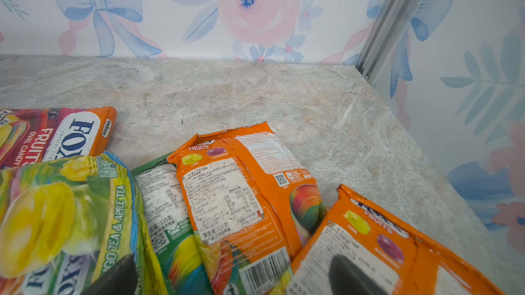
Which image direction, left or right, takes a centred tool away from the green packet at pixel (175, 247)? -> right
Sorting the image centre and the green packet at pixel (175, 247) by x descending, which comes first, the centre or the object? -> the centre
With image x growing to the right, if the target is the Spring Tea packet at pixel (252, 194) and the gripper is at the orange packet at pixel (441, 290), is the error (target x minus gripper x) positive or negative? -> negative
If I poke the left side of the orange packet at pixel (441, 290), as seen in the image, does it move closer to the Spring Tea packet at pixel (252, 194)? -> no
